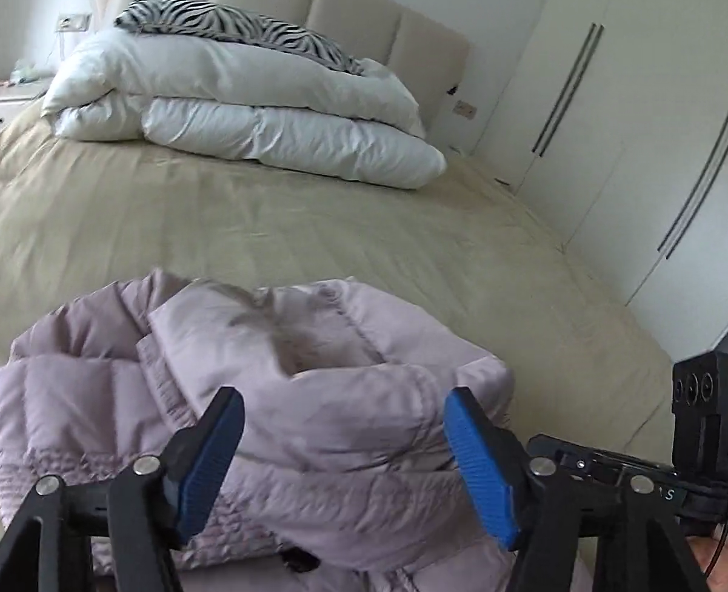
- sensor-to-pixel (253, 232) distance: 57 cm
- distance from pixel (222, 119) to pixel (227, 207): 25 cm
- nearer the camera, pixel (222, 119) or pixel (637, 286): pixel (222, 119)
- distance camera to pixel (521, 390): 52 cm
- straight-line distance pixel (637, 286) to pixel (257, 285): 195 cm
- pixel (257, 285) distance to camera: 48 cm
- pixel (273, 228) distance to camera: 60 cm
